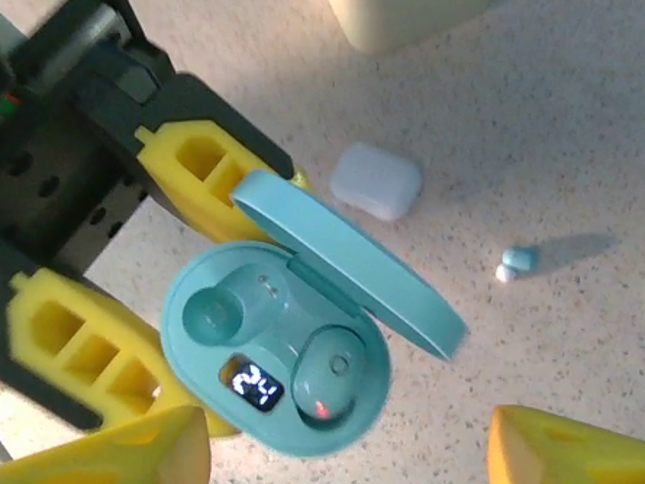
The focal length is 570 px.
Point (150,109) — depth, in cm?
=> about 13.9cm
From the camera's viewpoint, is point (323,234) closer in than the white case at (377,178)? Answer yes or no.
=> yes
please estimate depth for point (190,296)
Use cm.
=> about 13.4cm
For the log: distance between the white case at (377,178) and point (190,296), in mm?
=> about 260mm
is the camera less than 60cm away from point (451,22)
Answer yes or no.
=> yes
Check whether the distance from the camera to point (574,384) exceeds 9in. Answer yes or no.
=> yes
